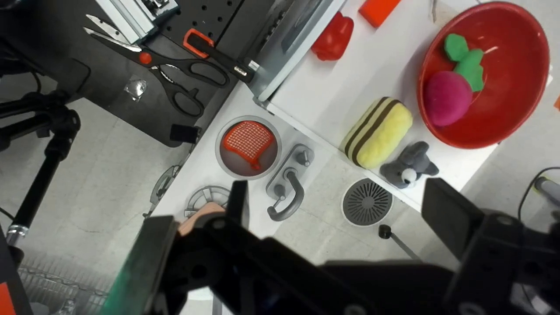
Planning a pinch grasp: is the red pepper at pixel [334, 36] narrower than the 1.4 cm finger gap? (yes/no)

No.

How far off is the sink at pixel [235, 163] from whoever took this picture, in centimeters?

81.4 cm.

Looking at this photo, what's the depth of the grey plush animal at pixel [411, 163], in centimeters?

39.8 cm.

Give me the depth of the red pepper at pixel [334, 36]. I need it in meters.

0.339 m.

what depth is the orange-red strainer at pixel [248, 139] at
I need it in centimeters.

80.9 cm.

